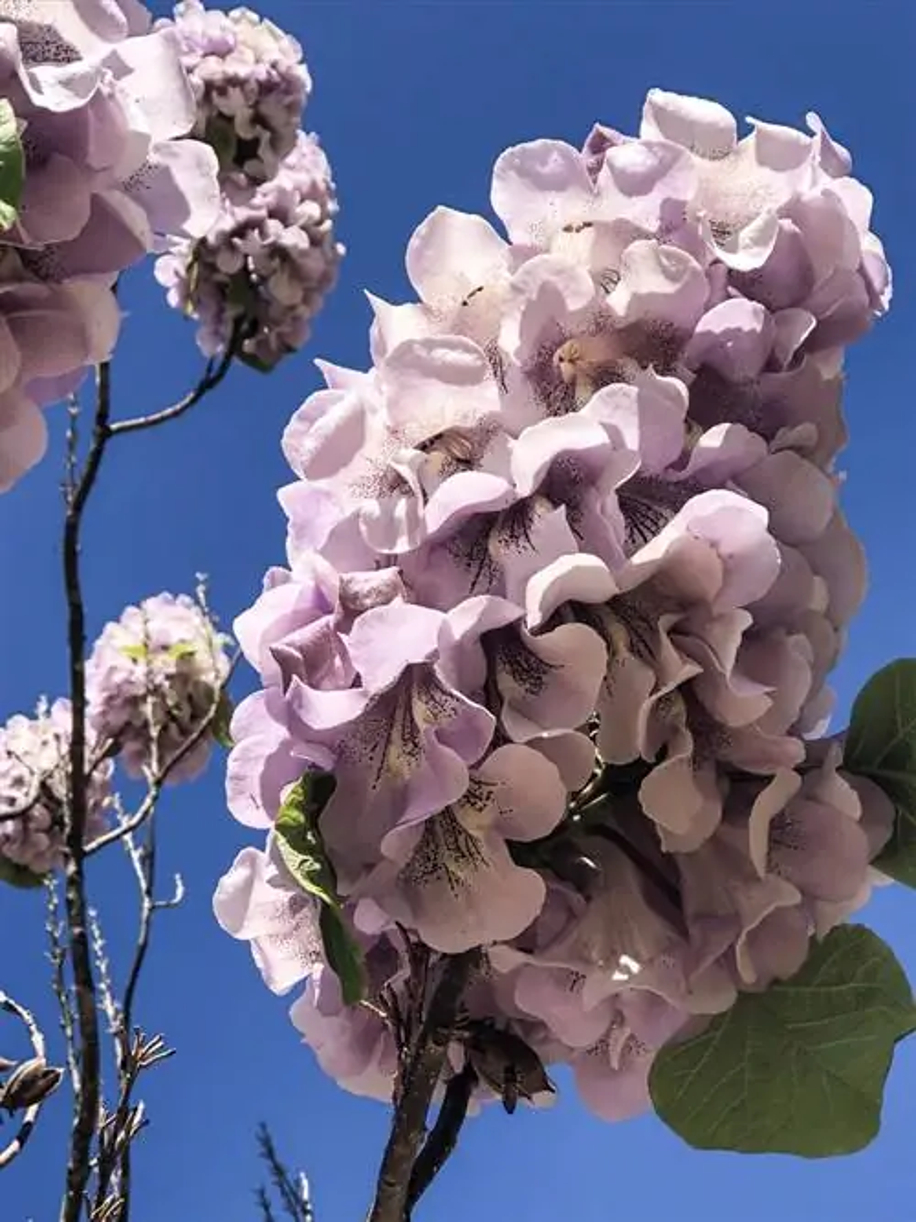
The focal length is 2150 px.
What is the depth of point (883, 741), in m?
0.664
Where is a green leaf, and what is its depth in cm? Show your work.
Position in the image: (319, 876)
Edge pixels: (295, 783), (354, 1003)
Size in pixels = sqrt((354 - 295)**2 + (1003 - 783)**2) = 228 px
Actual size ~ 6.3 cm
Distance from the camera = focal length * actual size / size in pixels = 2150 * 6.3 / 228 = 59.4 cm
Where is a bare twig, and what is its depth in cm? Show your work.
Position in the image: (163, 774)
Edge pixels: (90, 856), (240, 653)
Size in pixels = sqrt((240 - 90)**2 + (856 - 653)**2) = 252 px
Actual size ~ 16.1 cm
Distance from the camera = focal length * actual size / size in pixels = 2150 * 16.1 / 252 = 137.4 cm
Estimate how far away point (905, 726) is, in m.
0.661
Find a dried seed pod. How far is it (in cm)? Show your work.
Position in the image: (506, 1065)
Edge pixels: (469, 1025), (537, 1094)
Size in pixels = sqrt((537 - 469)**2 + (1094 - 1025)**2) = 97 px
Actual size ~ 2.9 cm
Distance from the camera = focal length * actual size / size in pixels = 2150 * 2.9 / 97 = 64.3 cm
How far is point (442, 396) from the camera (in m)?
0.641
